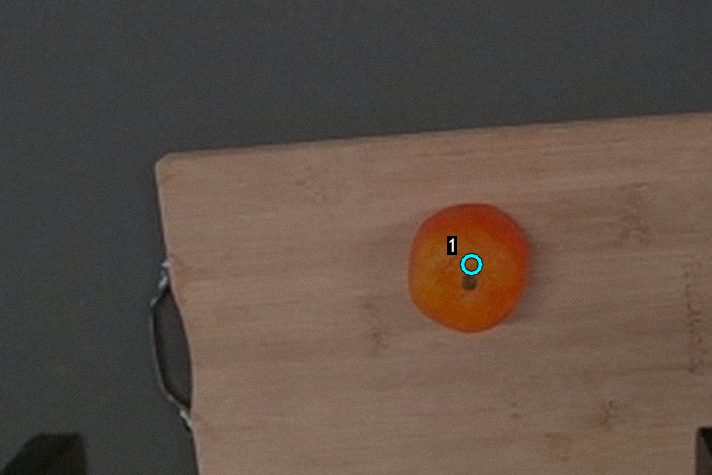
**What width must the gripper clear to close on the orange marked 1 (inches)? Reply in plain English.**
Probably around 2.5 in.

